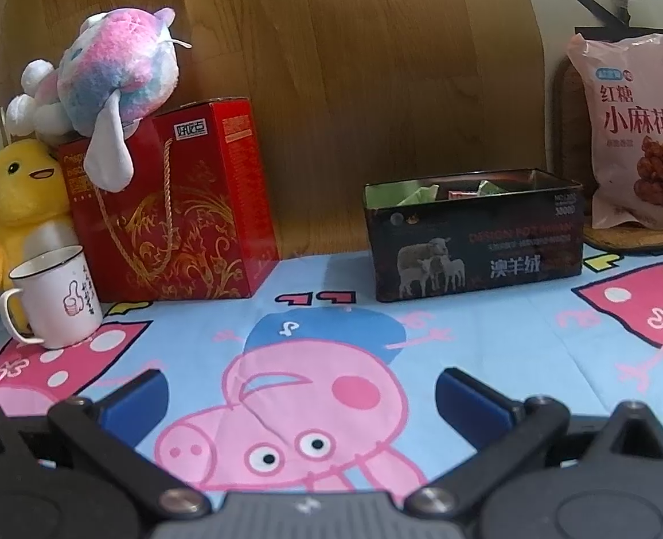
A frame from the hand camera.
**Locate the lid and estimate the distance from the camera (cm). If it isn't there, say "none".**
none

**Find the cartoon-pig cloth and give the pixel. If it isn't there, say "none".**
(x=297, y=327)

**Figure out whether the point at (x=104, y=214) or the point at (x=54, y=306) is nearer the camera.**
point at (x=54, y=306)

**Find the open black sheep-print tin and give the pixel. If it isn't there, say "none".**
(x=475, y=247)

